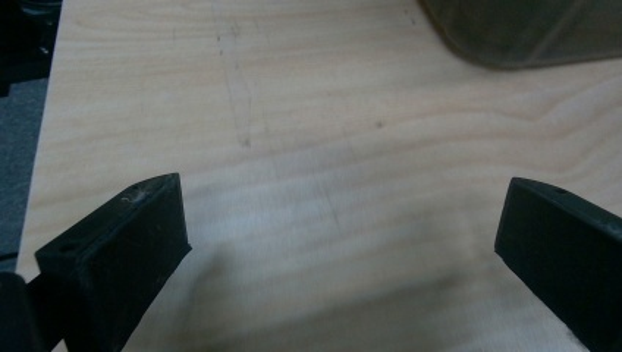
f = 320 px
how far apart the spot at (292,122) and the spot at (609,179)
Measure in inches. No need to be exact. Approx. 5 in
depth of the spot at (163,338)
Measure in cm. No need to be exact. Approx. 10 cm
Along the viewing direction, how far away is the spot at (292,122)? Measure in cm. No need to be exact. Approx. 13 cm
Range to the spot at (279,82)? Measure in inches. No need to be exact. Approx. 6 in
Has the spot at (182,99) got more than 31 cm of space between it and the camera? Nope
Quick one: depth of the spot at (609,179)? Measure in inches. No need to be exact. Approx. 5 in
